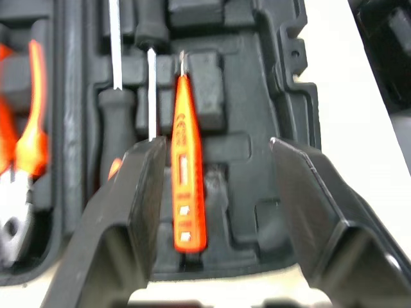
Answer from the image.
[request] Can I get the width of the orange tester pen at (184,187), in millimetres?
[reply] 19
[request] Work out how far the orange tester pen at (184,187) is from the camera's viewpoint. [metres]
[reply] 0.148
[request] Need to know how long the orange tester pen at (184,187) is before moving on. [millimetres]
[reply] 128
